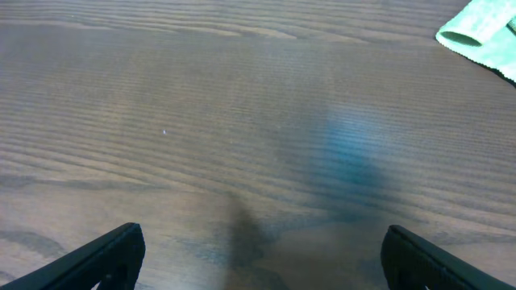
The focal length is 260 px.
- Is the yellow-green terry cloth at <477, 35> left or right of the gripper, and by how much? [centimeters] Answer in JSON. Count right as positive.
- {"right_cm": 20.5}
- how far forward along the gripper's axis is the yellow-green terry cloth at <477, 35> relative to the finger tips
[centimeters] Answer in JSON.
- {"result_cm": 19.4}
